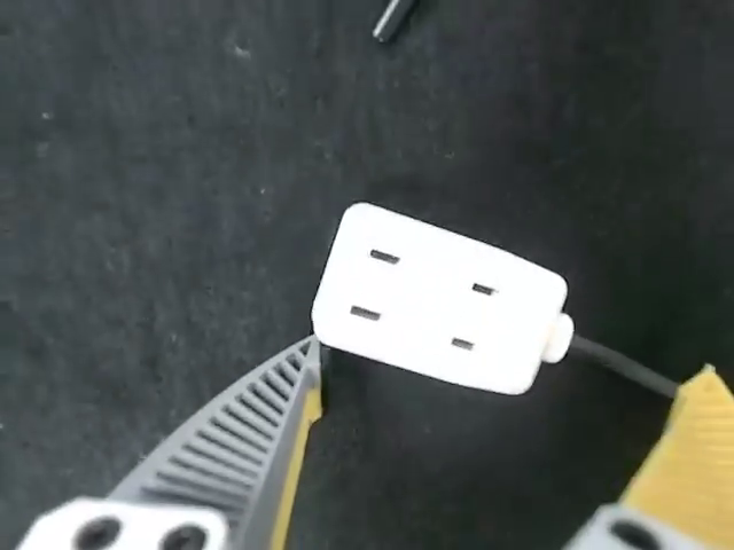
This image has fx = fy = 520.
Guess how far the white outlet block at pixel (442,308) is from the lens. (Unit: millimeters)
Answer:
About 105 millimeters.
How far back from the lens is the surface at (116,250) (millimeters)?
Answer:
About 120 millimeters.
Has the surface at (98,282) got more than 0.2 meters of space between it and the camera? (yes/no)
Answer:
No.
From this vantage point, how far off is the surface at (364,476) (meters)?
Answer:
About 0.133 meters.
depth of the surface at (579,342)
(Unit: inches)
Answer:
About 5.0 inches.
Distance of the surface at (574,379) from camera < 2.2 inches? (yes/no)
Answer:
No.
